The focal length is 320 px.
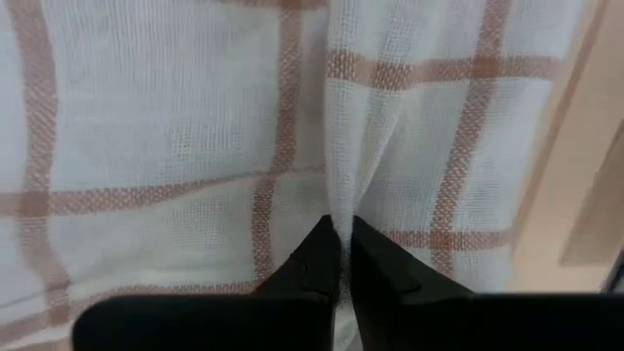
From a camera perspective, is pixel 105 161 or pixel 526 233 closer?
pixel 105 161

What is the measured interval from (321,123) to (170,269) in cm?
7.5

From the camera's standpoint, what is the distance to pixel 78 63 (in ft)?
0.291

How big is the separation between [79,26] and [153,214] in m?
0.058

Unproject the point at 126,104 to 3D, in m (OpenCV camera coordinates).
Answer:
(-0.057, -0.022, 0.094)

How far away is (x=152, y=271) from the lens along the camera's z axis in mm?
111

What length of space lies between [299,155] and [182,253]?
0.177 feet

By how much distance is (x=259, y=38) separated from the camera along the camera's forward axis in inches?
3.86

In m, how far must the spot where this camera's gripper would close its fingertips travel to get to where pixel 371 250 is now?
0.031

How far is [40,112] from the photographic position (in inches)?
3.55

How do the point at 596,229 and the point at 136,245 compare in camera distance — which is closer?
the point at 136,245

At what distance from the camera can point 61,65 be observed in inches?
3.46

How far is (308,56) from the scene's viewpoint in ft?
0.336

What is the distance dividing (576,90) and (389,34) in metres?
0.100

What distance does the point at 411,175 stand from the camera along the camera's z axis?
0.119 m

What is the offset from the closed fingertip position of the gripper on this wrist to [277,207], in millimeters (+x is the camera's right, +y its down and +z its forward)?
(-24, -9, 5)

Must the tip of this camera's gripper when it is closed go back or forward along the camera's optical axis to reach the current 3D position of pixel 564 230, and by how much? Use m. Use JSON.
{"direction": "forward", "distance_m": 0.061}

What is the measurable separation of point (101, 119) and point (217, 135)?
0.034 metres

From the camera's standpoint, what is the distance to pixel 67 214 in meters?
0.099

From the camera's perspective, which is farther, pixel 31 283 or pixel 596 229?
pixel 596 229

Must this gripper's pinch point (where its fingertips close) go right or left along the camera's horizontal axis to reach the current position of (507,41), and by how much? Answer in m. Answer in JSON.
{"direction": "right", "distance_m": 0.059}

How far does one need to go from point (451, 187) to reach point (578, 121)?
0.269 feet

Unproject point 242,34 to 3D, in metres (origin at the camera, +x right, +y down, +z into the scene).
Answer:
(-0.022, -0.044, 0.096)

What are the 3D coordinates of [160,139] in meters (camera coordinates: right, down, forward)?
(-0.049, -0.012, 0.099)

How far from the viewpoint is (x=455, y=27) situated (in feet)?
0.358
